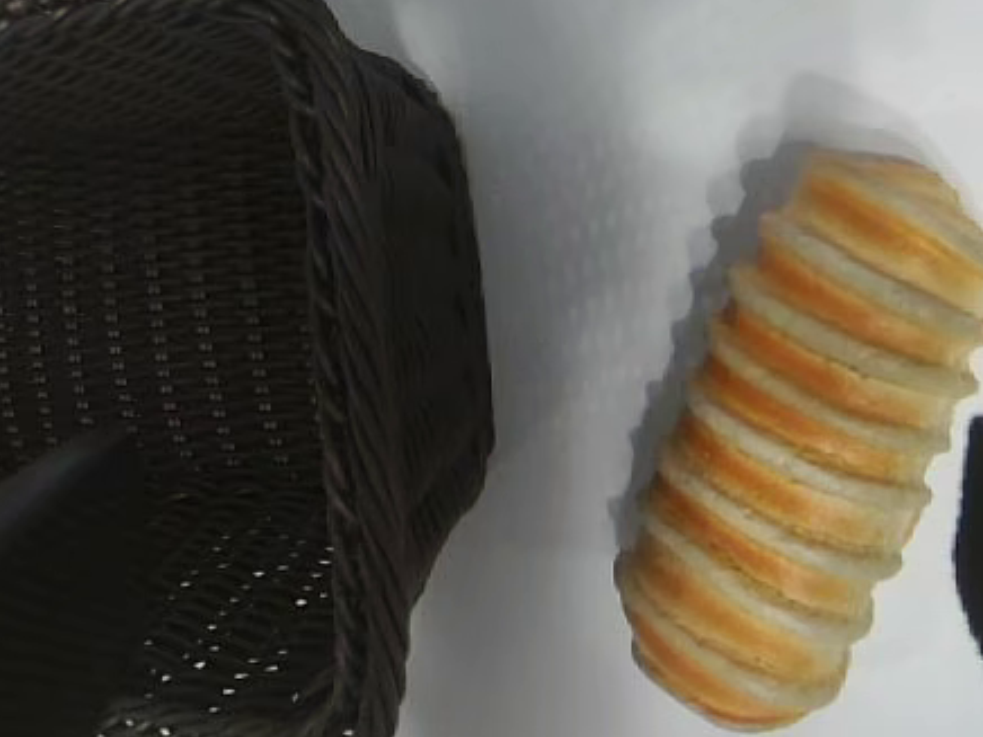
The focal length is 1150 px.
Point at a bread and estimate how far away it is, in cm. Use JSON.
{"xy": [817, 442], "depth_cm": 25.8}
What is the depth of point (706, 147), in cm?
31.4
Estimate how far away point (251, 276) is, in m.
0.363
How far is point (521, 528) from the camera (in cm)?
33.3
